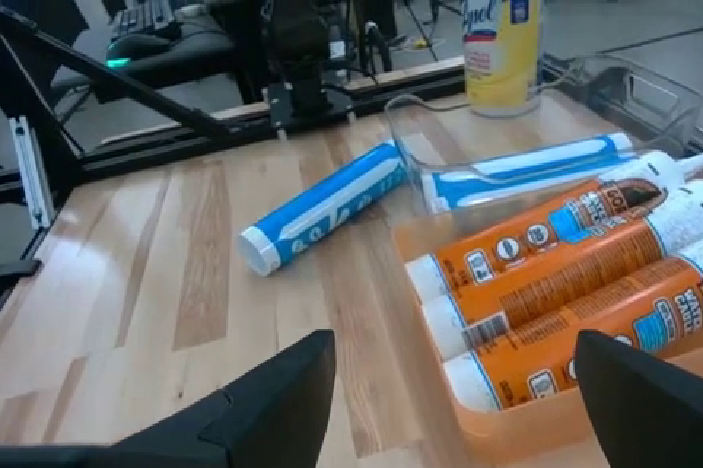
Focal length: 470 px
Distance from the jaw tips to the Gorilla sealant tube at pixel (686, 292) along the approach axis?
15.1 cm
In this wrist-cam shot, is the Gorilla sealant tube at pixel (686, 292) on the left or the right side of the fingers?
right
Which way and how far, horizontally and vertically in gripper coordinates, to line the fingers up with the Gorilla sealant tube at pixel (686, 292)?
right by 15.0 cm and down by 5.7 cm
